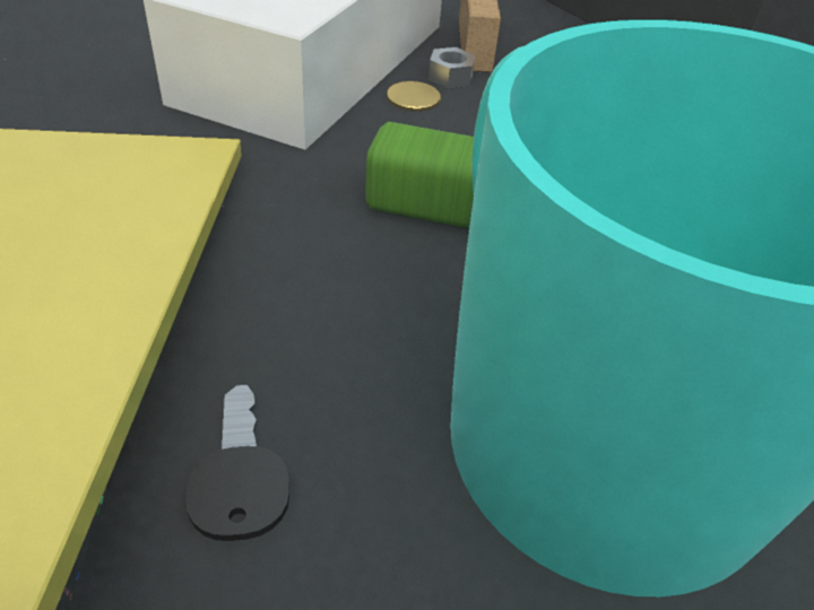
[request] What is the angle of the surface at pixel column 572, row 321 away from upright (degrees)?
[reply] 1 deg
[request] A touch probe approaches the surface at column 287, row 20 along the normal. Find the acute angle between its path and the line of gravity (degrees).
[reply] 0 deg
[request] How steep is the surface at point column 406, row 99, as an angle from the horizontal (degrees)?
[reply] 1 deg
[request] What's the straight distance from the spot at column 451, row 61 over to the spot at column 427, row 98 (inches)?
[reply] 1.3 in
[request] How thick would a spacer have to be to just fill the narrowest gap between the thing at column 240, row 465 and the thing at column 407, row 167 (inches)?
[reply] 3.4 in
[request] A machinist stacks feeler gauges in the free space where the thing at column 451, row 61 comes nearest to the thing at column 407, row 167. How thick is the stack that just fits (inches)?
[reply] 3.0 in
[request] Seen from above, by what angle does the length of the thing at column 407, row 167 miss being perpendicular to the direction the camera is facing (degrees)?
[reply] 13 deg
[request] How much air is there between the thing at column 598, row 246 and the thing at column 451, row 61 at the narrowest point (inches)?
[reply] 4.9 in
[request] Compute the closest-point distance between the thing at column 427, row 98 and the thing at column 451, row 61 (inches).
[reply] 0.2 in
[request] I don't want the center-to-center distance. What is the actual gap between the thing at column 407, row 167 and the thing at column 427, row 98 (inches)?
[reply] 2.1 in
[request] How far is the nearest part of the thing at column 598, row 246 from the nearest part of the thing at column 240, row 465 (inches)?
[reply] 1.6 in
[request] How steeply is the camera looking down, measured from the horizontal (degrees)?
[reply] 44 deg
